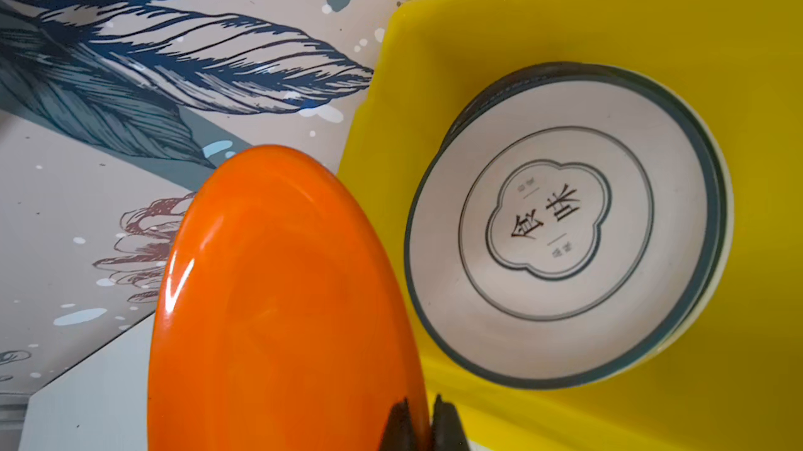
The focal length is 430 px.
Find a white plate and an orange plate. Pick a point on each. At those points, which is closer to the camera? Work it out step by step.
White plate: at (570, 233), depth ≈ 23.6 cm
Orange plate: at (284, 362), depth ≈ 13.3 cm
Compare the depths: 13.3 < 23.6
Closer: orange plate
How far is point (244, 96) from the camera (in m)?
0.352
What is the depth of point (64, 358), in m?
0.601
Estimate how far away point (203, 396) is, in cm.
14.9
